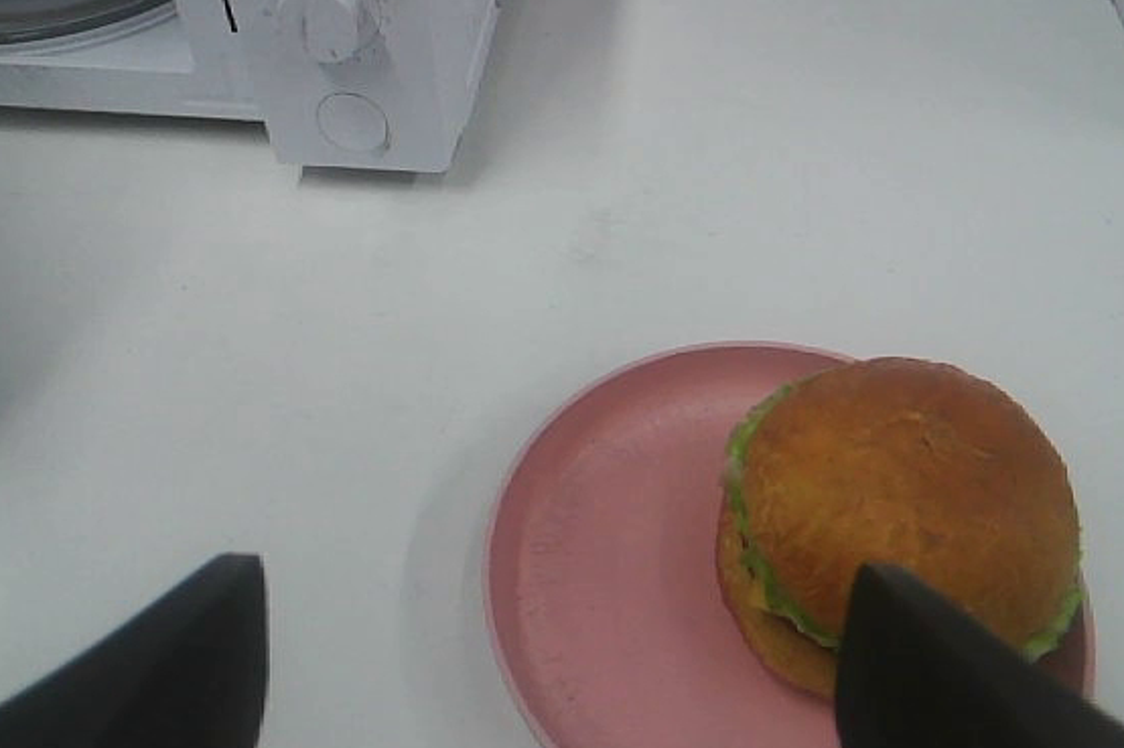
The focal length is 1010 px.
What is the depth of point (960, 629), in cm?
10.3
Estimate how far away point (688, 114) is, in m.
0.570
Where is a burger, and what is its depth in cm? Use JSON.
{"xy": [899, 517], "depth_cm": 27.6}
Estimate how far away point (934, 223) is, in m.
0.506
